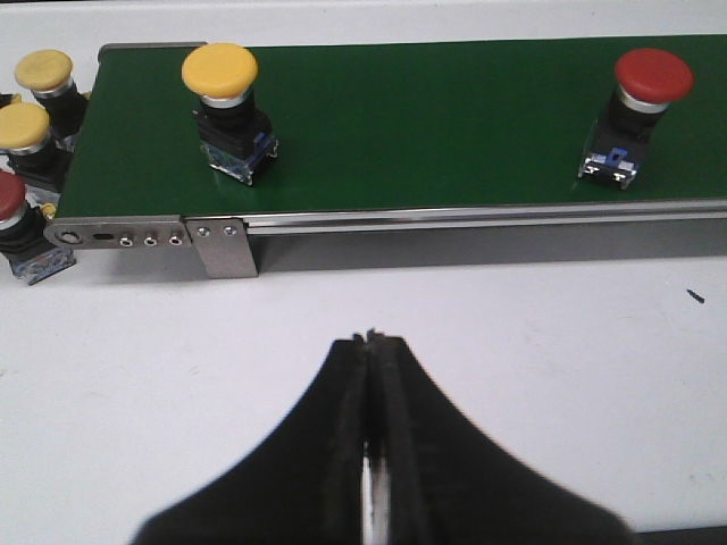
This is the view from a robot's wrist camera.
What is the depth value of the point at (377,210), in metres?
In camera coordinates, the point at (377,210) has a depth of 0.332 m.
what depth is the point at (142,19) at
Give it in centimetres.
Along the camera's viewing axis, the point at (142,19) is 53.1 cm out.
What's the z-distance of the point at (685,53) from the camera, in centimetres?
From the viewpoint of this photo, the point at (685,53) is 40.8 cm away.
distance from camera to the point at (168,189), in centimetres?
The point at (168,189) is at a depth of 33.7 cm.
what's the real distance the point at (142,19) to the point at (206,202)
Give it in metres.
Measured in 3D, the distance from the point at (142,19) to the point at (206,202) is 0.298 m.
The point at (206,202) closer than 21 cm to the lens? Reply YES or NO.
NO
